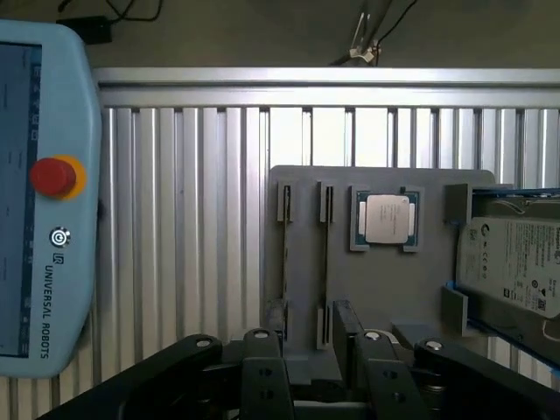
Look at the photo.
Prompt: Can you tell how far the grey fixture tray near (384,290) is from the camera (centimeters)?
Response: 31.5 centimeters

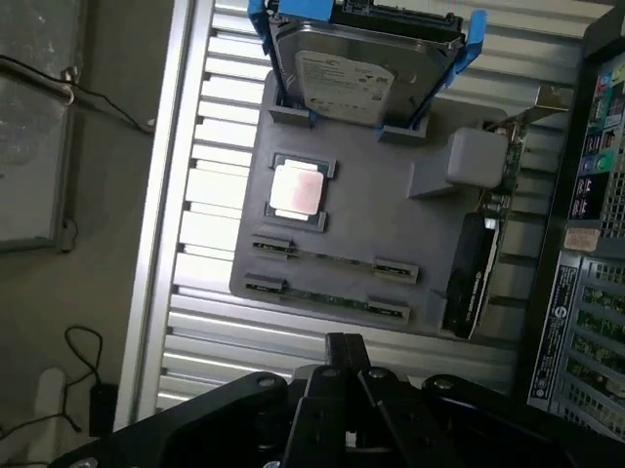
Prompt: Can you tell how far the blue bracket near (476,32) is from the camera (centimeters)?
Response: 17.8 centimeters

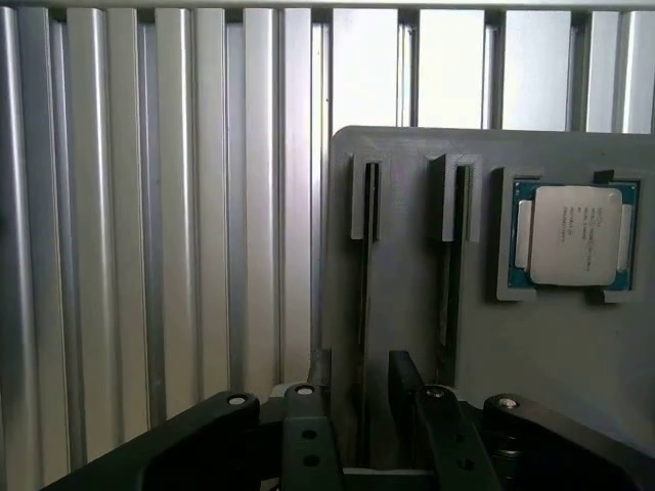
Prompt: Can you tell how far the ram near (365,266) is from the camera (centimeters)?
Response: 16.7 centimeters

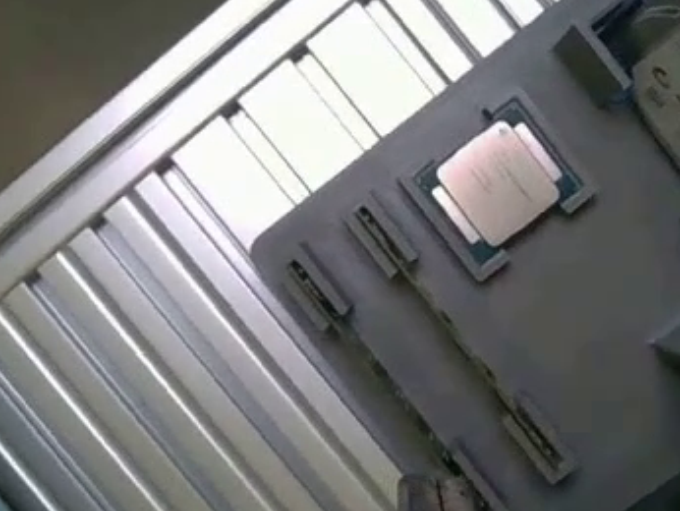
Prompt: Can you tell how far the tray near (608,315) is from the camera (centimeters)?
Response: 33.3 centimeters

